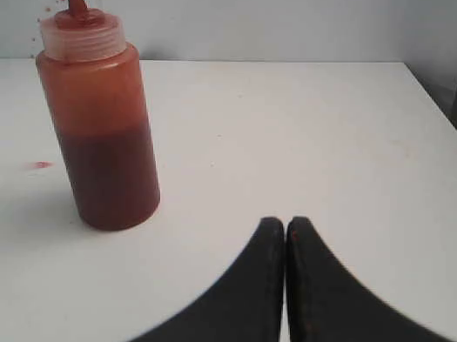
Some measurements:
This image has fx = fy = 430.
**What forward distance along the approach axis separates the fingertips from the bottle?**
18.9 cm.

**What's the sideways correction so the jaws line up with the bottle?**
Left: 12.3 cm.

